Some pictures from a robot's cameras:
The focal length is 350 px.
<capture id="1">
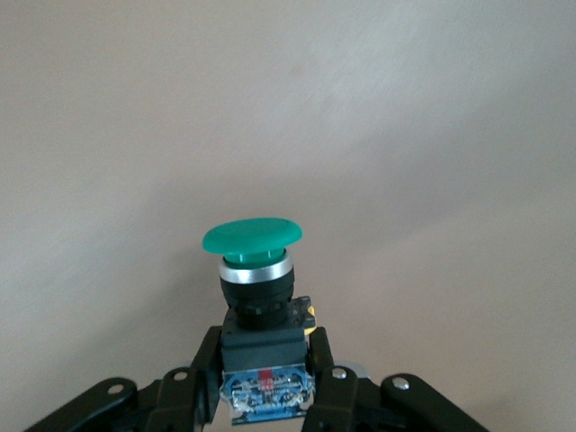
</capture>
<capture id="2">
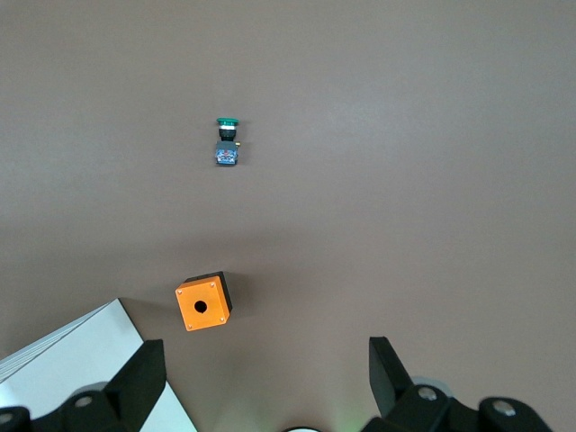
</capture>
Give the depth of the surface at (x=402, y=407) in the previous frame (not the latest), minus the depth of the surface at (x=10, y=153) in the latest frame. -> -20.9 inches
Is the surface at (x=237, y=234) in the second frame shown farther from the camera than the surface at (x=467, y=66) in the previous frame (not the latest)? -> Yes
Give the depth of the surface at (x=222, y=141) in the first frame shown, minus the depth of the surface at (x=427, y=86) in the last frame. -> -13.2 inches
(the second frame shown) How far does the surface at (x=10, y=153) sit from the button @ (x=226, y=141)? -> 15.9 inches
